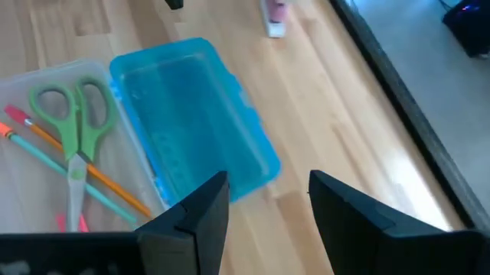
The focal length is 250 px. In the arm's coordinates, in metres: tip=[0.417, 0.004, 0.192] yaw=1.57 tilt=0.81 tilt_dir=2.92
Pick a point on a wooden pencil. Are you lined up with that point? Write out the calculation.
Wooden pencil: pixel (102, 177)
Going straight down, the gripper lands at: (216, 224)
Offset right in the picture ≈ -0.127 m
Offset up in the picture ≈ 0.043 m
Picture right, in the arm's axes = (cos(yaw), sin(yaw)) = (cos(1.57), sin(1.57)) = (0.001, 1.000)
Picture up, in the arm's axes = (-sin(yaw), cos(yaw)) = (-1.000, 0.001)
Move = offset right × picture right + offset up × picture up = -0.127 × (0.001, 1.000) + 0.043 × (-1.000, 0.001) = (-0.043, -0.127) m
Goal = tip + move = (0.417, 0.004) + (-0.043, -0.127) = (0.374, -0.123) m
Length of the move = √((-0.043)² + (-0.127)²) = 0.134 m
Lined up (within 0.02 m)? 0.134 ≥ 0.02, so no
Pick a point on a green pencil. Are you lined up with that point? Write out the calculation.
Green pencil: pixel (46, 156)
Going straight down, the gripper lands at: (216, 224)
Offset right in the picture ≈ -0.189 m
Offset up in the picture ≈ 0.063 m
Picture right, in the arm's axes = (cos(yaw), sin(yaw)) = (cos(1.57), sin(1.57)) = (0.001, 1.000)
Picture up, in the arm's axes = (-sin(yaw), cos(yaw)) = (-1.000, 0.001)
Move = offset right × picture right + offset up × picture up = -0.189 × (0.001, 1.000) + 0.063 × (-1.000, 0.001) = (-0.063, -0.189) m
Goal = tip + move = (0.417, 0.004) + (-0.063, -0.189) = (0.354, -0.185) m
Length of the move = √((-0.063)² + (-0.189)²) = 0.199 m
Lined up (within 0.02 m)? 0.199 ≥ 0.02, so no
